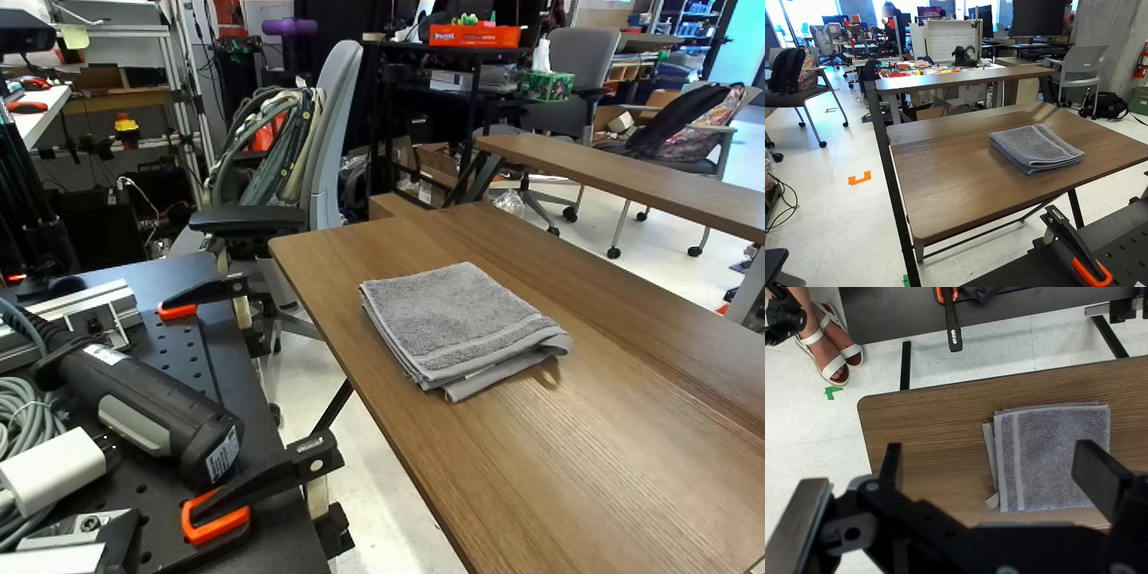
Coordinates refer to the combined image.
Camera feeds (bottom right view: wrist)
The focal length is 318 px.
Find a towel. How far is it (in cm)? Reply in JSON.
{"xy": [1045, 456], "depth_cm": 51.5}
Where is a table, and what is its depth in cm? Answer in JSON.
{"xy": [931, 431], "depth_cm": 54.1}
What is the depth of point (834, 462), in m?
1.390
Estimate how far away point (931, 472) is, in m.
0.563
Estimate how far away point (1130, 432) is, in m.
0.508
